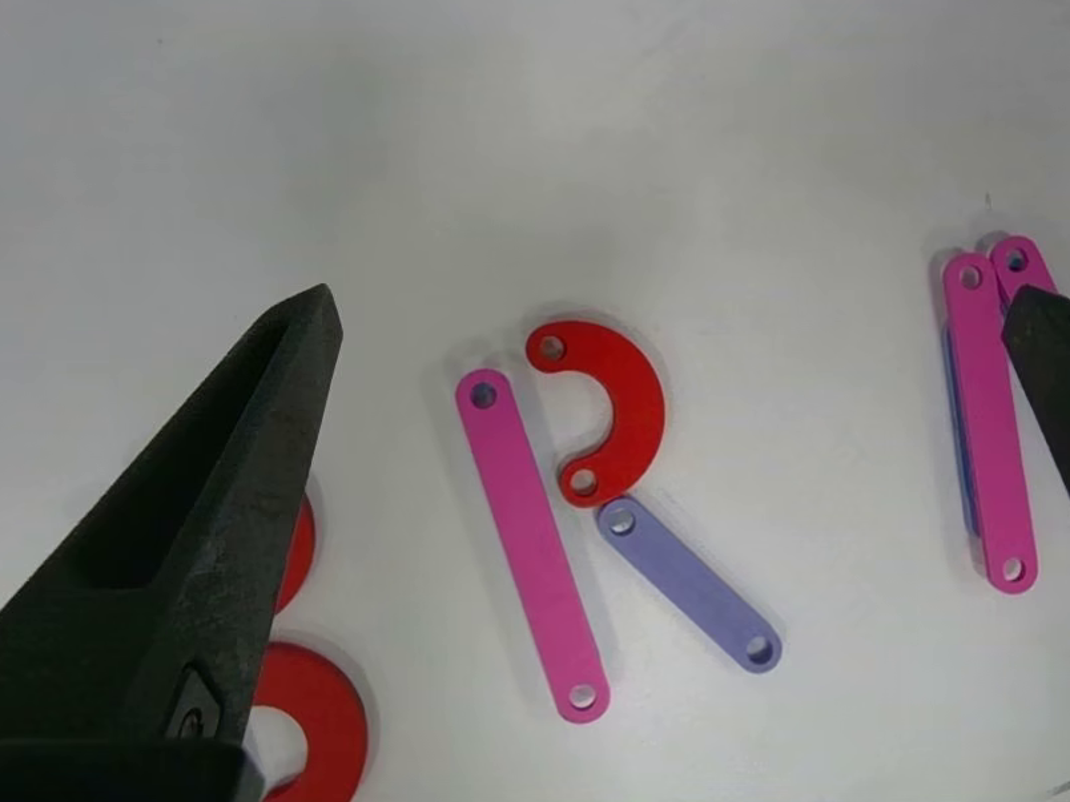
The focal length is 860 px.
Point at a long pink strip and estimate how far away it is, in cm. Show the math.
Pixel: (972, 286)
Edges: (965, 253), (1012, 593)
Size in pixels = sqrt((1012 - 965)^2 + (593 - 253)^2) = 343 px
Physical size ≈ 13.1 cm
Distance = focal length * physical size / size in pixels = 860 * 13.1 / 343 = 32.8 cm
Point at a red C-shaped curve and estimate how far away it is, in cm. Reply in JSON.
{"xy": [570, 346], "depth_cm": 31.6}
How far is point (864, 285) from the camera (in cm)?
33.2
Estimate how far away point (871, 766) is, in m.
0.327
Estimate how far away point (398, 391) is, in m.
0.313
